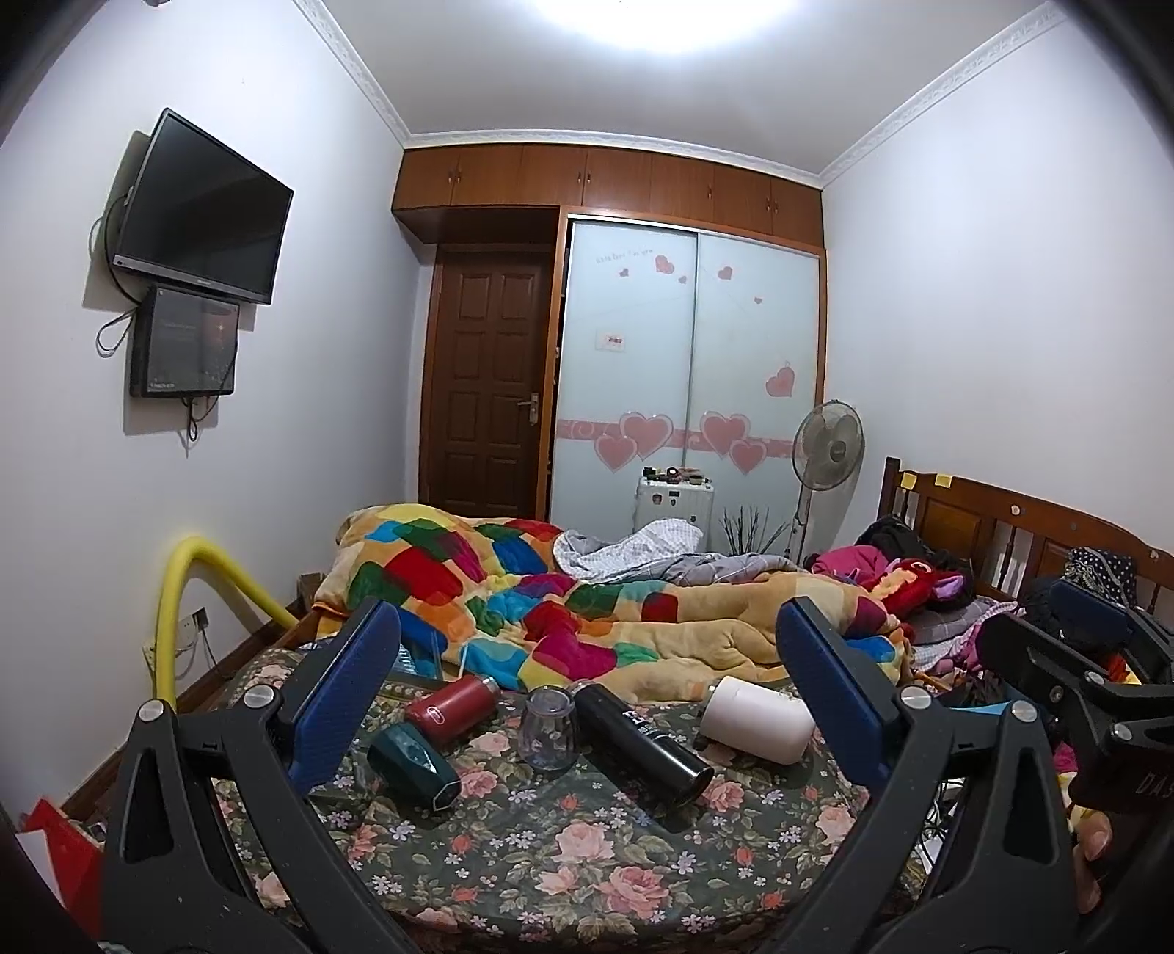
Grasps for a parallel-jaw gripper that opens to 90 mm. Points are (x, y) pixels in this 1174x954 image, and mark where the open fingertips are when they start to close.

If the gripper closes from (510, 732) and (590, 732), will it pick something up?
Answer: Yes

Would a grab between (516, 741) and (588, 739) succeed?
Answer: No

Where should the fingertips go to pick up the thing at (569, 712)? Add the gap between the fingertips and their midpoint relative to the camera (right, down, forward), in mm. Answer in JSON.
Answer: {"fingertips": [[512, 721], [586, 724]], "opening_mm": 83, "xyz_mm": [-44, 283, 454]}

